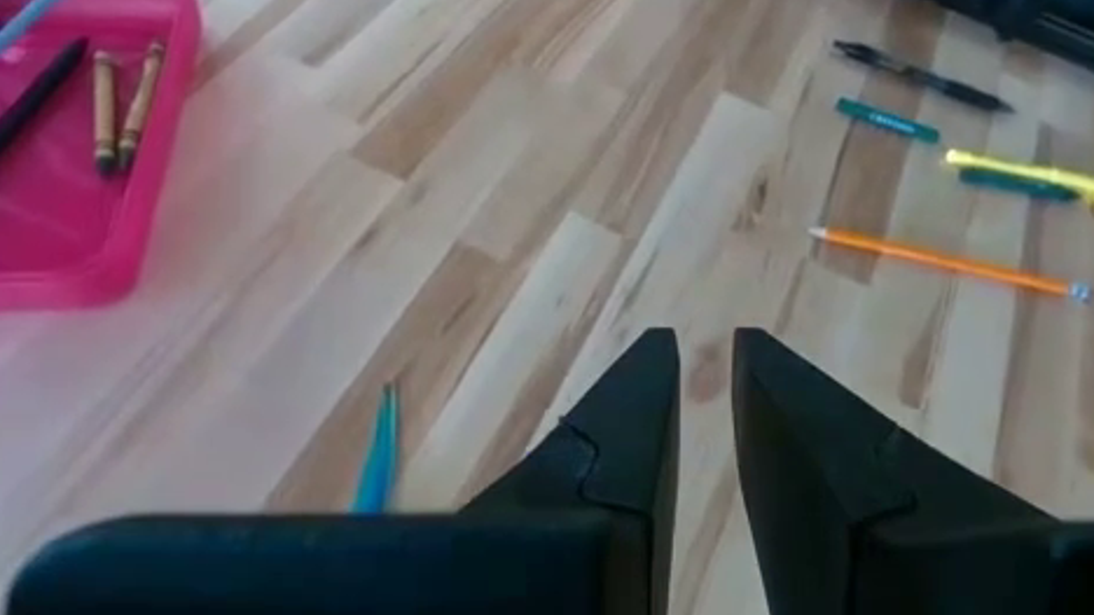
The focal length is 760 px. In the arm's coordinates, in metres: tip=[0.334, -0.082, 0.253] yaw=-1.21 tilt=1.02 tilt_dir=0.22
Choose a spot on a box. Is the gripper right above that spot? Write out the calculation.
Box: pixel (8, 139)
Spot straight below the gripper: below the image
Gap right in the image ≈ -0.291 m
Gap up in the image ≈ 0.224 m
Image right, in the arm's axes = (cos(yaw), sin(yaw)) = (cos(-1.21), sin(-1.21)) = (0.353, -0.936)
Image up, in the arm's axes = (-sin(yaw), cos(yaw)) = (0.936, 0.353)
Move = gap right × image right + gap up × image up = -0.291 × (0.353, -0.936) + 0.224 × (0.936, 0.353) = (0.107, 0.351) m
Target = tip + move = (0.334, -0.082) + (0.107, 0.351) = (0.441, 0.269) m
Distance to move = √(0.107² + 0.351²) = 0.367 m
Lined up (within 0.02 m)? 0.367 ≥ 0.02, so no
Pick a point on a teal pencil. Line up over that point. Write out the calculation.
Teal pencil: pixel (377, 454)
Spot straight below the gripper: below the image
Gap right in the image ≈ -0.077 m
Gap up in the image ≈ 0.077 m
Image right, in the arm's axes = (cos(yaw), sin(yaw)) = (cos(-1.21), sin(-1.21)) = (0.353, -0.936)
Image up, in the arm's axes = (-sin(yaw), cos(yaw)) = (0.936, 0.353)
Move = gap right × image right + gap up × image up = -0.077 × (0.353, -0.936) + 0.077 × (0.936, 0.353) = (0.045, 0.099) m
Target = tip + move = (0.334, -0.082) + (0.045, 0.099) = (0.379, 0.017) m
Distance to move = √(0.045² + 0.099²) = 0.109 m
Already lined up (within 0.02 m)? 0.109 ≥ 0.02, so no
